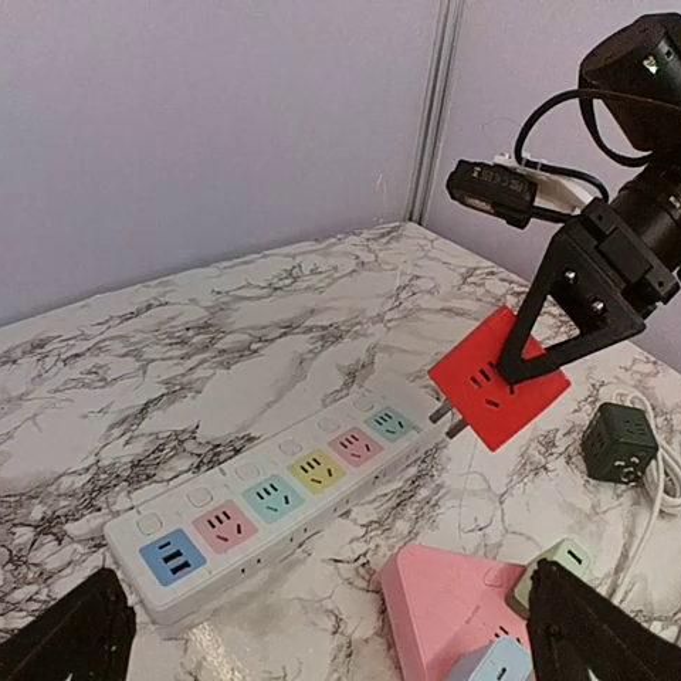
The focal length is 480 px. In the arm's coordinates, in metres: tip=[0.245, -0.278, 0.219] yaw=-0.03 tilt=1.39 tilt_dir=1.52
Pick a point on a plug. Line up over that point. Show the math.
Plug: pixel (502, 660)
Where the gripper would land: below the picture
Gap right in the picture ≈ 0.106 m
Gap up in the picture ≈ 0.025 m
Picture right, in the arm's axes = (cos(yaw), sin(yaw)) = (cos(-0.03), sin(-0.03)) = (1.000, -0.030)
Picture up, in the arm's axes = (-sin(yaw), cos(yaw)) = (0.030, 1.000)
Move = gap right × picture right + gap up × picture up = 0.106 × (1.000, -0.030) + 0.025 × (0.030, 1.000) = (0.107, 0.022) m
New position = tip + move = (0.245, -0.278) + (0.107, 0.022) = (0.352, -0.256) m
Length of the move = √(0.107² + 0.022²) = 0.109 m
Lined up to begin with (within 0.02 m)? 0.109 ≥ 0.02, so no
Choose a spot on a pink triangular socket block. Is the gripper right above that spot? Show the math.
Pink triangular socket block: pixel (446, 596)
Where the gripper would land: below the picture
Gap right in the picture ≈ 0.094 m
Gap up in the picture ≈ 0.082 m
Picture right, in the arm's axes = (cos(yaw), sin(yaw)) = (cos(-0.03), sin(-0.03)) = (1.000, -0.030)
Picture up, in the arm's axes = (-sin(yaw), cos(yaw)) = (0.030, 1.000)
Move = gap right × picture right + gap up × picture up = 0.094 × (1.000, -0.030) + 0.082 × (0.030, 1.000) = (0.096, 0.079) m
New position = tip + move = (0.245, -0.278) + (0.096, 0.079) = (0.341, -0.199) m
Length of the move = √(0.096² + 0.079²) = 0.124 m
Lined up (within 0.02 m)? 0.124 ≥ 0.02, so no
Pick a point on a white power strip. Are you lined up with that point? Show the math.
White power strip: pixel (199, 538)
Where the gripper would land: below the picture
Gap right in the picture ≈ -0.065 m
Gap up in the picture ≈ 0.123 m
Picture right, in the arm's axes = (cos(yaw), sin(yaw)) = (cos(-0.03), sin(-0.03)) = (1.000, -0.030)
Picture up, in the arm's axes = (-sin(yaw), cos(yaw)) = (0.030, 1.000)
Move = gap right × picture right + gap up × picture up = -0.065 × (1.000, -0.030) + 0.123 × (0.030, 1.000) = (-0.061, 0.125) m
New position = tip + move = (0.245, -0.278) + (-0.061, 0.125) = (0.184, -0.153) m
Length of the move = √((-0.061)² + 0.125²) = 0.139 m
Lined up (within 0.02 m)? 0.139 ≥ 0.02, so no
